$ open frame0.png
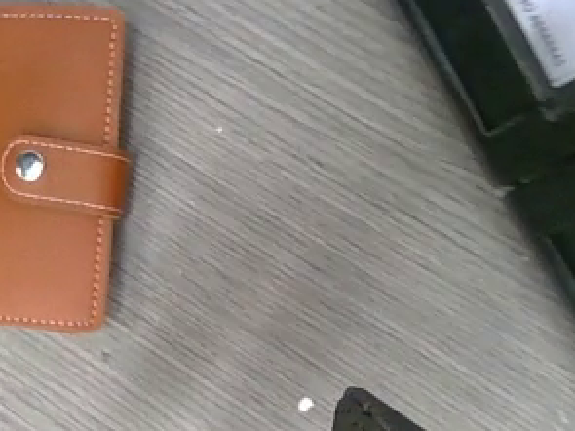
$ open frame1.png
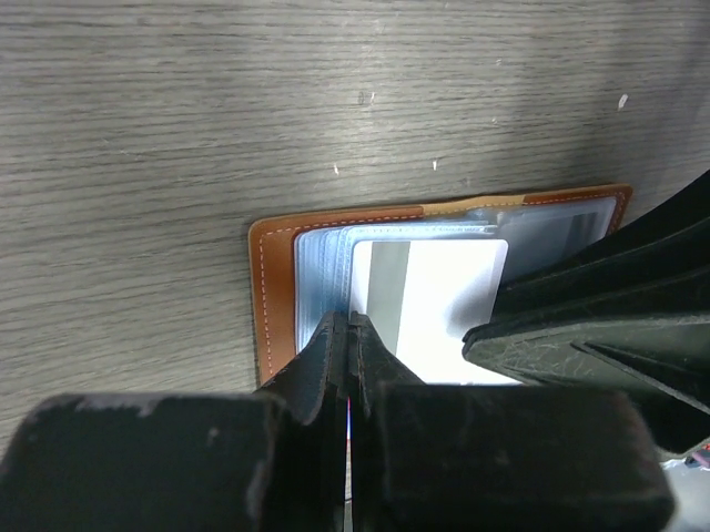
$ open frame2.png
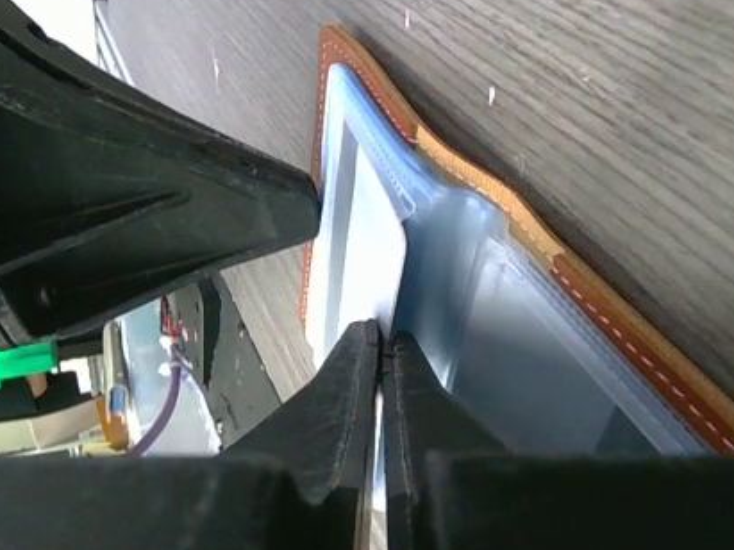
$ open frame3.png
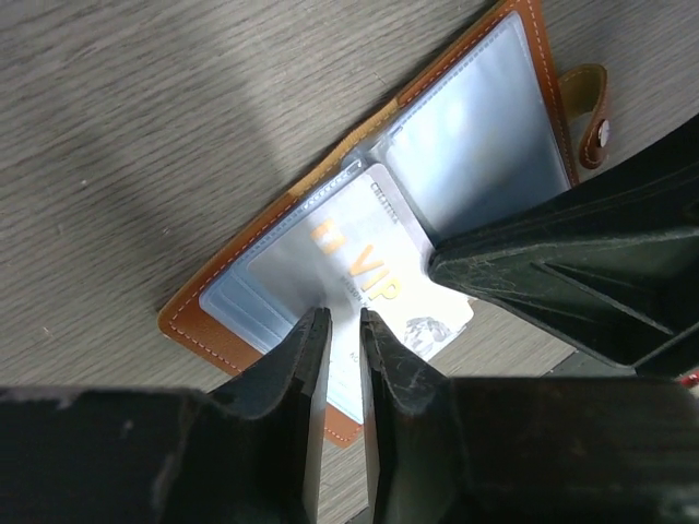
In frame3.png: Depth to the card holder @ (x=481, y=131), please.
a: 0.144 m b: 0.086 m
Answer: a
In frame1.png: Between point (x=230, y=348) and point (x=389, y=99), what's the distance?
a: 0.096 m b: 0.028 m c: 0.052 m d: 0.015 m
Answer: a
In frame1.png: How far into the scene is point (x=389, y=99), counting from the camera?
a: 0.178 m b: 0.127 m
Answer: b
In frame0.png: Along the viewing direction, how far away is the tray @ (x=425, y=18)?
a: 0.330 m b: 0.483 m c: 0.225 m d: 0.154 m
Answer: c
